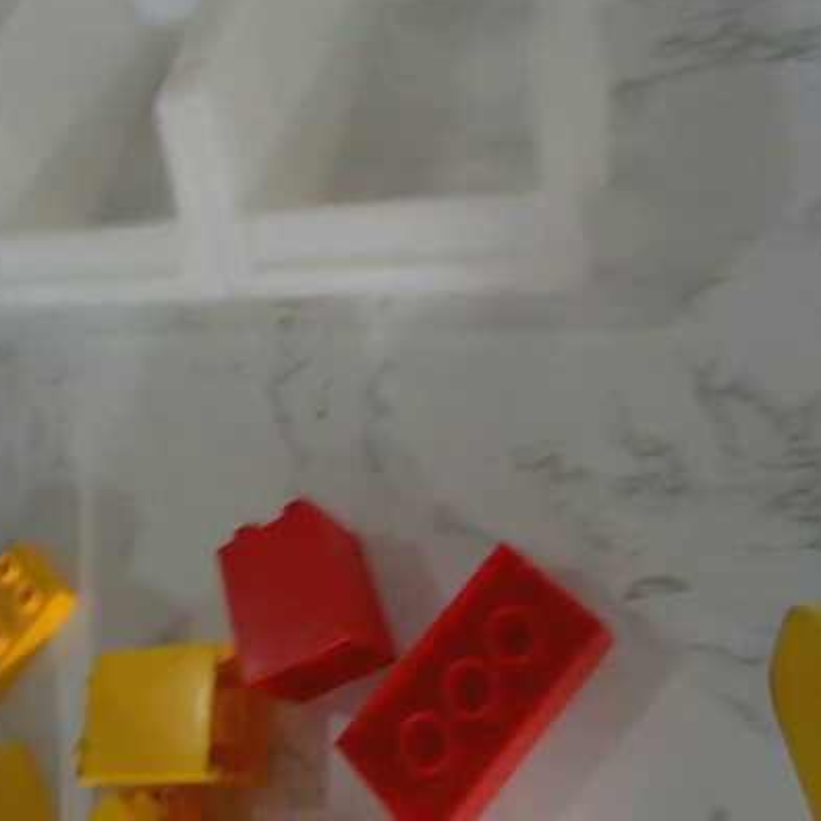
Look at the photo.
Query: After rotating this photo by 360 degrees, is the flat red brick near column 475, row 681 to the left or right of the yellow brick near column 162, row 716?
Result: Right.
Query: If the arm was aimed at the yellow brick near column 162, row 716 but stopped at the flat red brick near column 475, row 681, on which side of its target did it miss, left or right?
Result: Right.
